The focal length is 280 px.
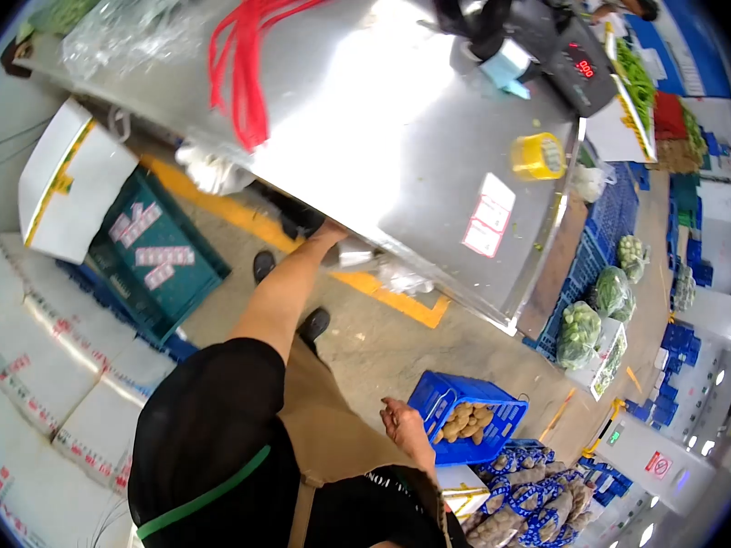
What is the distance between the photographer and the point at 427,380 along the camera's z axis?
144.3 cm

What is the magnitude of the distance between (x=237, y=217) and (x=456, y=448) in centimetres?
178.0

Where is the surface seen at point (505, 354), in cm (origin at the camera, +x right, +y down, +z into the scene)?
(96.6, 54.5, 170.4)

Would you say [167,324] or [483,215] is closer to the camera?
[483,215]

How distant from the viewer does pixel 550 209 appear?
554 mm

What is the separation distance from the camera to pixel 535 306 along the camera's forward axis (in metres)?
0.871

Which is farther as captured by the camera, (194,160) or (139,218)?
(139,218)

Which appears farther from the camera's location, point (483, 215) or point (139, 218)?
point (139, 218)

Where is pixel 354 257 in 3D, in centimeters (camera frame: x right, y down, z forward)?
(-2.5, -3.6, 61.0)

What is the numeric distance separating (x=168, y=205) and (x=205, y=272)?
1.127 feet

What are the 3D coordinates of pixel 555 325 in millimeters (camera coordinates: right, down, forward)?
(1325, 355, 1613)

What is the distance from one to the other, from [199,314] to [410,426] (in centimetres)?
110.7

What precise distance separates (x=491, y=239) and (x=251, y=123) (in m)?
0.451

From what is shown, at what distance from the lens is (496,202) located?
0.479 m

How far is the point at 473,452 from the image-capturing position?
4.650 feet

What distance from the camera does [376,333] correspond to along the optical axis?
135.3 centimetres

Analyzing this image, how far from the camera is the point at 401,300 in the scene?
1.342 metres

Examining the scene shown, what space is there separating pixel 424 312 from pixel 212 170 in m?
1.185

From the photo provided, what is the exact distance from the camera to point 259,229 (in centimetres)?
114.0

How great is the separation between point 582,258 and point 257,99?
7.044ft

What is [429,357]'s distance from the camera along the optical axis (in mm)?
1482
